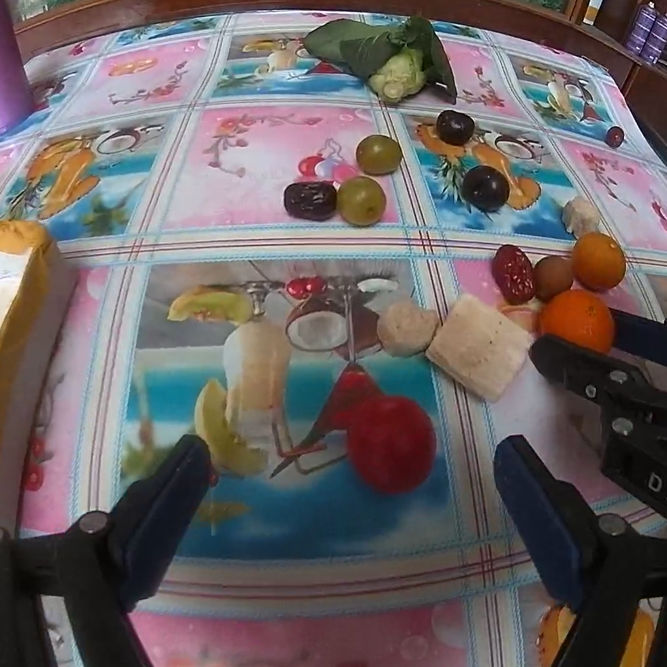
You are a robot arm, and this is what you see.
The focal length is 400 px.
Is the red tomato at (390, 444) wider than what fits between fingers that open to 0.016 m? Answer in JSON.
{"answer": true}
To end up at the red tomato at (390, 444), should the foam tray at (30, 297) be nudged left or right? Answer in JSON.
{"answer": "right"}
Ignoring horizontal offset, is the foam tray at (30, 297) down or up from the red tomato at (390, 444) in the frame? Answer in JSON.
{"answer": "up"}
